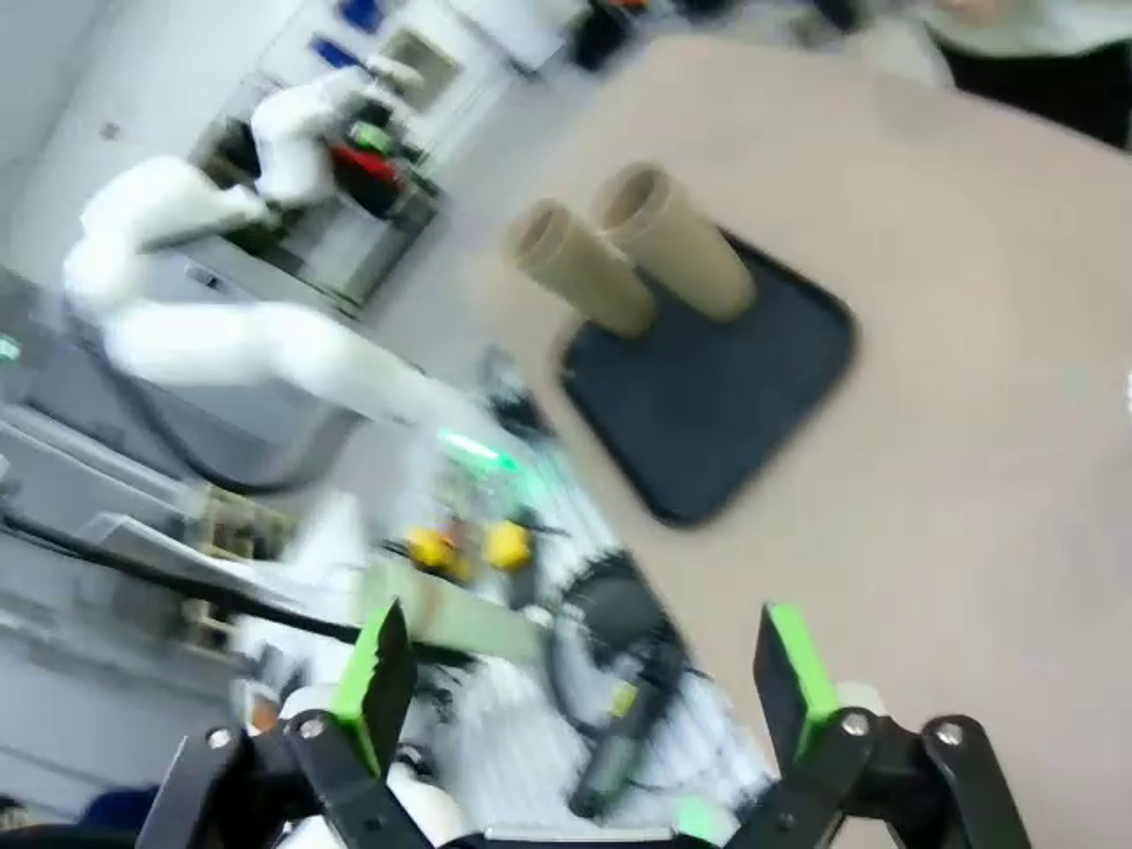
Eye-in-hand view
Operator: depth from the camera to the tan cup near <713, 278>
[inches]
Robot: Its depth is about 23 in.
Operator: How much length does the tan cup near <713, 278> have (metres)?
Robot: Looks like 0.18 m.
